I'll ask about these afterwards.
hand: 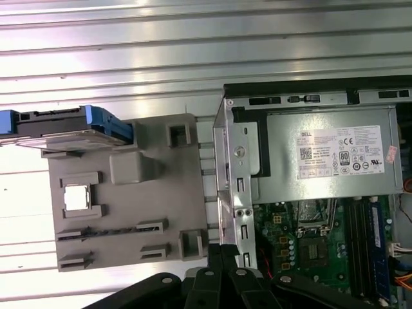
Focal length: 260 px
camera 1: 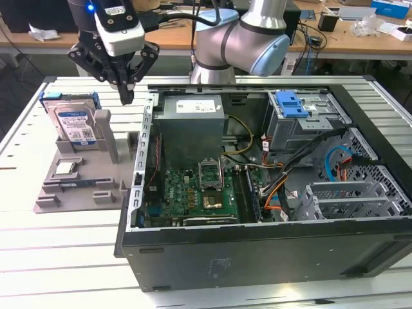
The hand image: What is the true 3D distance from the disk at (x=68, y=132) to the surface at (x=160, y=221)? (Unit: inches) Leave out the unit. 7.1
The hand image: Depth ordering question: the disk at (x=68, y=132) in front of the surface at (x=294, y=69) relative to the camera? Yes
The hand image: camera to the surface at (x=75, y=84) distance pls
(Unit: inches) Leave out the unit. 14.9
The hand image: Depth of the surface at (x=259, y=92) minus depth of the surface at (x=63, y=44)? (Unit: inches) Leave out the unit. -6.7
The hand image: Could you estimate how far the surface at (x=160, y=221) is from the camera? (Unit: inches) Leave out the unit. 13.9
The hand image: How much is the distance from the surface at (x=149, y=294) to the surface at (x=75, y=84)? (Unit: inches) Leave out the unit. 14.5
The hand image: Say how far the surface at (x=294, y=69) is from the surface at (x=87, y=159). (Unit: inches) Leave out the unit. 13.2
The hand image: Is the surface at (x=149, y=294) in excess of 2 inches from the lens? Yes
